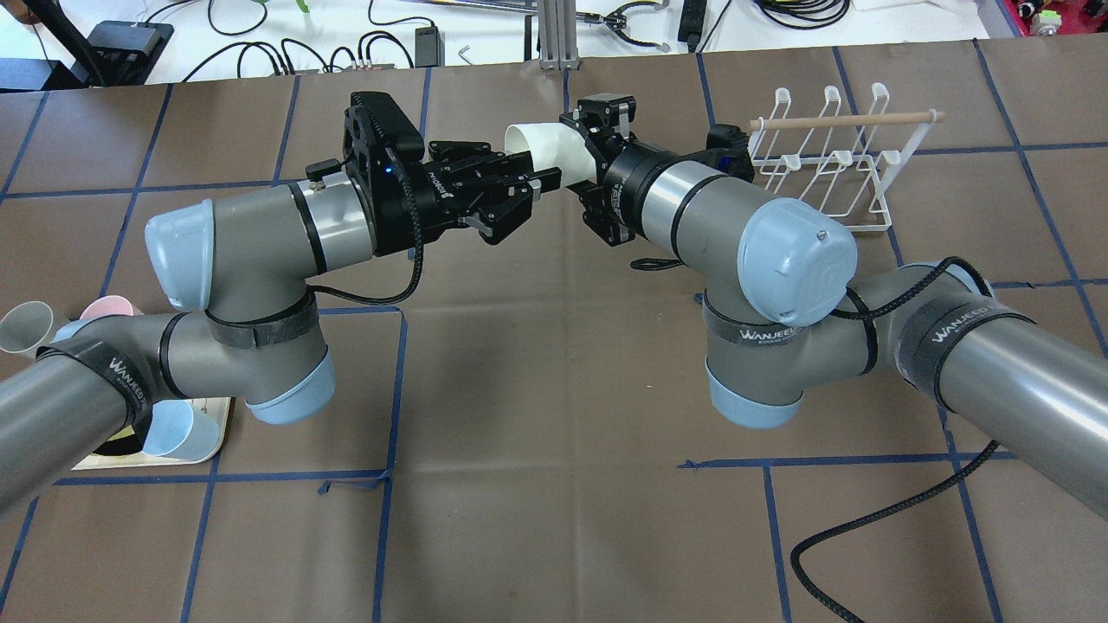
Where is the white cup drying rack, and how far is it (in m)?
(874, 183), 0.927 m
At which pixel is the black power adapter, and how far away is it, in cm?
(694, 11), 120.7 cm
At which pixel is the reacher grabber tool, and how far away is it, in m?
(617, 16), 1.220 m
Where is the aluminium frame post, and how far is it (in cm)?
(557, 48), 102.8 cm
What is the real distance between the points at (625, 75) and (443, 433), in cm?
67.9
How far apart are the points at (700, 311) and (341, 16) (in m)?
1.00
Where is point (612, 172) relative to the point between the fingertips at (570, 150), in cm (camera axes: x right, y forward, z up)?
3.4, -12.3, -5.1
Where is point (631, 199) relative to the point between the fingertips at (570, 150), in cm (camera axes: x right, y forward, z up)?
4.7, -14.6, -7.8
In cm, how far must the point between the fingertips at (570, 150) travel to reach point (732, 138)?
18.0
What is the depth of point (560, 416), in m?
0.82
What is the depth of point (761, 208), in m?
0.40
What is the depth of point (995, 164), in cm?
94.3
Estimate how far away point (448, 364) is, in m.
0.86
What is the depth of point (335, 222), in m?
0.47
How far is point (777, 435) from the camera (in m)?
0.79
